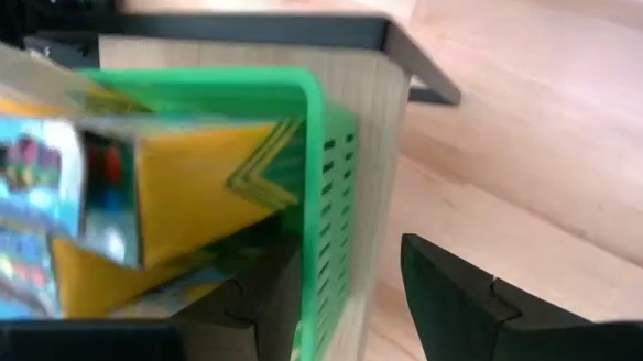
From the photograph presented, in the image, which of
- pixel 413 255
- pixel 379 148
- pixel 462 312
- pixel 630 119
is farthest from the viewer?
pixel 630 119

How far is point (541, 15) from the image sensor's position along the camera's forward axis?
0.759 ft

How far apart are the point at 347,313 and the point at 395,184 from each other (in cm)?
15.6

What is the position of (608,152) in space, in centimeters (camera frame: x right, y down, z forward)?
(18.3, -1.8, 22.6)

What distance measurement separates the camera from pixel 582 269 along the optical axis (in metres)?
0.243

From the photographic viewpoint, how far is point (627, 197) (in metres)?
0.225

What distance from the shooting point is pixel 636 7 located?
20.9cm

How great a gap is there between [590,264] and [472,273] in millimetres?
228

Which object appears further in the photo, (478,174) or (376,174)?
(478,174)

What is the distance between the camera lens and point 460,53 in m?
0.259

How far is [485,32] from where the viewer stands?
0.816 feet

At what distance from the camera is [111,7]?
1.379ft

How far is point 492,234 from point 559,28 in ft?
0.481

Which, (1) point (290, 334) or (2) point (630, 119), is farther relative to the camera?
(2) point (630, 119)

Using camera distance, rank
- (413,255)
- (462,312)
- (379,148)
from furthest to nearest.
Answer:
(379,148), (413,255), (462,312)

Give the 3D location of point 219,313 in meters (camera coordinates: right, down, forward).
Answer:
(-0.018, 0.023, 0.061)

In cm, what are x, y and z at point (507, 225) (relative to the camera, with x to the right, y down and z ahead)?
(13.8, 3.3, 26.3)

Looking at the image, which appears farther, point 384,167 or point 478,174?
point 478,174

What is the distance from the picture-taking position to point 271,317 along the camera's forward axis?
2.68 inches

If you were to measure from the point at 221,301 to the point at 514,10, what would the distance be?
0.867ft

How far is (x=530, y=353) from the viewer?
4.9 centimetres

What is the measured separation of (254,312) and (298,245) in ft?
0.120

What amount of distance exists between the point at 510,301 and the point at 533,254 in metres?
0.231
